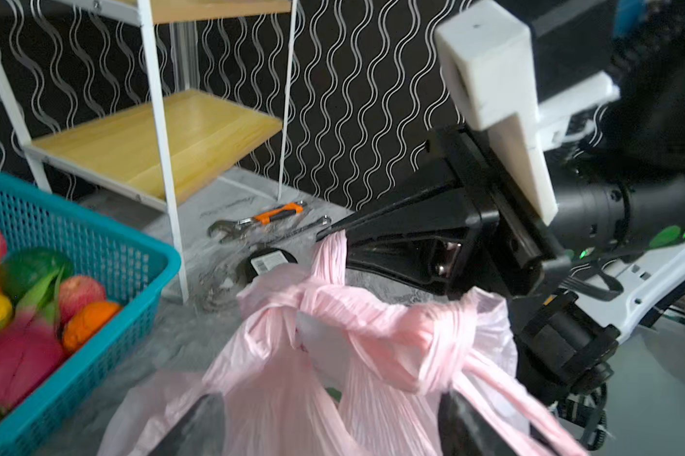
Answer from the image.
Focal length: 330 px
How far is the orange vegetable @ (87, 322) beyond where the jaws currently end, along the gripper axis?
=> Looking down the gripper's axis, the fingertips are behind the orange vegetable @ (87, 322) by 20.0 cm.
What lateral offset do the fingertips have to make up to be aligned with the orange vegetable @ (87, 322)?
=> Measured sideways from the fingers, the position of the orange vegetable @ (87, 322) is 25.0 cm left.
